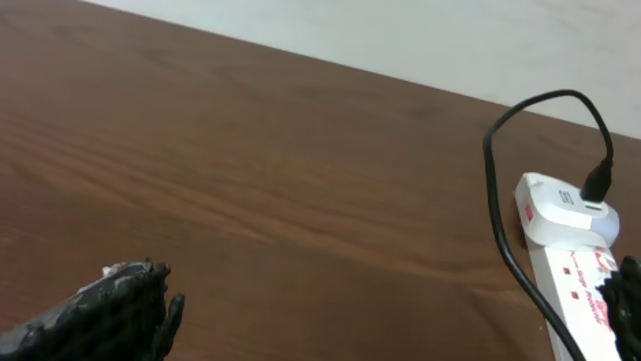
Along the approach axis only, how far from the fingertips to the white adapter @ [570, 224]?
0.199 m
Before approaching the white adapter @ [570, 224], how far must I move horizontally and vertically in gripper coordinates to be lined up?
0.139 m right, 0.119 m down
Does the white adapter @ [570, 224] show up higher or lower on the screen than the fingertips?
higher
